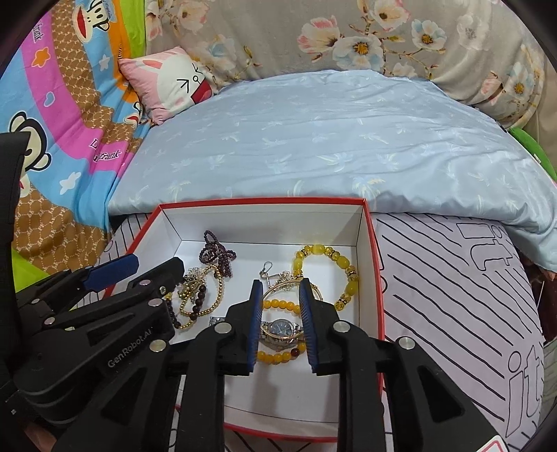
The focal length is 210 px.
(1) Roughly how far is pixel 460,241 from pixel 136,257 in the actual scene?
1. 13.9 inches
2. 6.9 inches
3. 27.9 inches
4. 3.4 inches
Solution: 1
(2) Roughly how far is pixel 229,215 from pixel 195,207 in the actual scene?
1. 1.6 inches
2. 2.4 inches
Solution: 1
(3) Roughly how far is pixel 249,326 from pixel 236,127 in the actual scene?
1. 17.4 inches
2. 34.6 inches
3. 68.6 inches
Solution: 1
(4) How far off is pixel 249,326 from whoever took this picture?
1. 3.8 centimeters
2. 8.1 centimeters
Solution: 2
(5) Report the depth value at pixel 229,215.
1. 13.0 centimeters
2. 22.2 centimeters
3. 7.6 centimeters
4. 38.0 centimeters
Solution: 2
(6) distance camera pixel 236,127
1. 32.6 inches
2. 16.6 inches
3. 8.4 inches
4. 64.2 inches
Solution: 2
